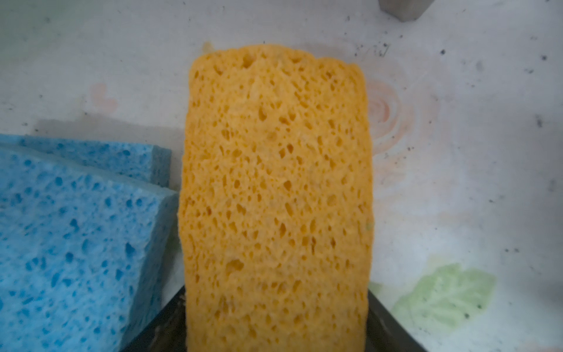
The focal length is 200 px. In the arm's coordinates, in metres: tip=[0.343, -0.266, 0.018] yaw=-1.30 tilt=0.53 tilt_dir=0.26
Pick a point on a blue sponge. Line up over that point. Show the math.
Blue sponge: at (86, 221)
Spot straight below the gripper: (272, 284)
Gap right in the picture ≈ -0.066 m
Gap up in the picture ≈ 0.033 m
Picture right, in the arm's axes = (cos(yaw), sin(yaw)) = (cos(-1.30), sin(-1.30)) = (0.267, -0.964)
Picture up, in the arm's axes = (-sin(yaw), cos(yaw)) = (0.964, 0.267)
Move = gap right × picture right + gap up × picture up = -0.066 × (0.267, -0.964) + 0.033 × (0.964, 0.267) = (0.014, 0.072) m
Target = tip + move = (0.343, -0.266) + (0.014, 0.072) = (0.357, -0.194) m
Distance to move = √(0.014² + 0.072²) = 0.073 m
Lined up to begin with (within 0.02 m)? 0.073 ≥ 0.02, so no
